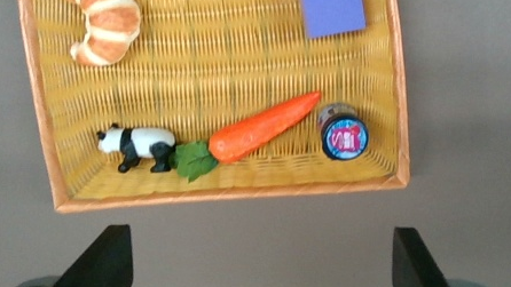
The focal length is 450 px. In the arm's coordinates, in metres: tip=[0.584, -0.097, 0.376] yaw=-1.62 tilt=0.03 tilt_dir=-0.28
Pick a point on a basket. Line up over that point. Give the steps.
Basket: pixel (223, 52)
Going straight down, the gripper lands at: (279, 122)
Gap right in the picture ~ -0.065 m
Gap up in the picture ~ 0.082 m
Picture right, in the arm's axes = (cos(yaw), sin(yaw)) = (cos(-1.62), sin(-1.62)) = (-0.049, -0.999)
Picture up, in the arm's axes = (-sin(yaw), cos(yaw)) = (0.999, -0.049)
Move = gap right * picture right + gap up * picture up = -0.065 * (-0.049, -0.999) + 0.082 * (0.999, -0.049) = (0.085, 0.061) m
New position = tip + move = (0.584, -0.097) + (0.085, 0.061) = (0.669, -0.036) m
Length of the move = sqrt(0.085**2 + 0.061**2) = 0.105 m
Lined up already (within 0.02 m)? 0.105 >= 0.02, so no
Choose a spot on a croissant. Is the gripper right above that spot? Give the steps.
Croissant: pixel (111, 13)
Going straight down, the gripper lands at: (279, 122)
Gap right in the picture ~ -0.176 m
Gap up in the picture ~ 0.125 m
Picture right, in the arm's axes = (cos(yaw), sin(yaw)) = (cos(-1.62), sin(-1.62)) = (-0.049, -0.999)
Picture up, in the arm's axes = (-sin(yaw), cos(yaw)) = (0.999, -0.049)
Move = gap right * picture right + gap up * picture up = -0.176 * (-0.049, -0.999) + 0.125 * (0.999, -0.049) = (0.133, 0.170) m
New position = tip + move = (0.584, -0.097) + (0.133, 0.170) = (0.717, 0.073) m
Length of the move = sqrt(0.133**2 + 0.170**2) = 0.216 m
Lined up (within 0.02 m)? 0.216 >= 0.02, so no
